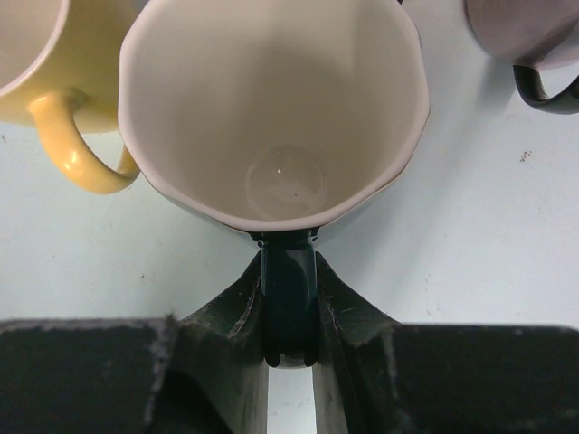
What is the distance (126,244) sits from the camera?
219 mm

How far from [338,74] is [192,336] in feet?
0.351

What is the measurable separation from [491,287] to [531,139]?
0.296 ft

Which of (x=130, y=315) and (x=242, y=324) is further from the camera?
(x=130, y=315)

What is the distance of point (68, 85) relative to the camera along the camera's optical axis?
126mm

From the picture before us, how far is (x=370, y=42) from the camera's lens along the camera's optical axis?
10.2 centimetres

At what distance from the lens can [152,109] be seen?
96 millimetres

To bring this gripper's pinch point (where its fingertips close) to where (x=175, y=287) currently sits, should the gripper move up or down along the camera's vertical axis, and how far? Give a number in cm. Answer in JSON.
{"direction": "down", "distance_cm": 2.5}

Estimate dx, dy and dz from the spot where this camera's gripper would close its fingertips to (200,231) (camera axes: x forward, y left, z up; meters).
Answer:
(0.067, 0.056, 0.009)

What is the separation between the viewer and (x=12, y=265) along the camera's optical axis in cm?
22.2

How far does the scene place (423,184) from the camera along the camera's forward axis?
208mm

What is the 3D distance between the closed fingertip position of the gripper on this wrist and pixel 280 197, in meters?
0.033

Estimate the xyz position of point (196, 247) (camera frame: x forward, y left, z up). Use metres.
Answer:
(0.217, 0.059, -0.017)

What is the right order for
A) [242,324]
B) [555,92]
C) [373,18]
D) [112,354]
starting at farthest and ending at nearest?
[555,92] > [373,18] > [242,324] > [112,354]

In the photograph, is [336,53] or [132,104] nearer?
[132,104]

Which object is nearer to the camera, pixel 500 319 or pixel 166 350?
pixel 166 350

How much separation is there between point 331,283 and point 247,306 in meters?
0.028

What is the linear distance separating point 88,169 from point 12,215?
14.1 cm

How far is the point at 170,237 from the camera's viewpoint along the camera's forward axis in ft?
0.713

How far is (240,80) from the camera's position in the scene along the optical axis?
4.92 inches

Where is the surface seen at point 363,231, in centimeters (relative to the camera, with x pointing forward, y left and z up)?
(21.1, -4.2, -0.7)

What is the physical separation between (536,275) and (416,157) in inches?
3.97

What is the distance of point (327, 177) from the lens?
0.539 ft

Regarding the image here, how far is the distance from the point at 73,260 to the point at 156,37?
18.0 centimetres

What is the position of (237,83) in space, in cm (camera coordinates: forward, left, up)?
(12.6, 2.0, 4.8)

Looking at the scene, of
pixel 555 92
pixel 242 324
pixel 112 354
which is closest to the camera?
pixel 112 354

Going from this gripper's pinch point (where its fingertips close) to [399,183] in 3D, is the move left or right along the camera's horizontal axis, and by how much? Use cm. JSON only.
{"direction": "right", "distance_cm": 6.4}
